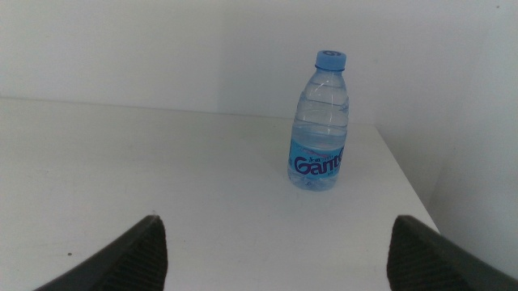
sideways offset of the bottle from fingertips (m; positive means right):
0.061
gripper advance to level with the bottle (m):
0.293
